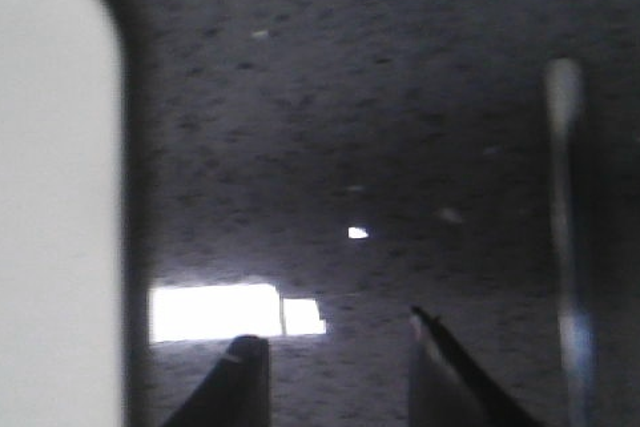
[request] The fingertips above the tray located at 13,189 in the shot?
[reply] No
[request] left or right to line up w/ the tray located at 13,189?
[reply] Left
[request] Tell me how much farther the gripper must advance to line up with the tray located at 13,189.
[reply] 9.1 centimetres
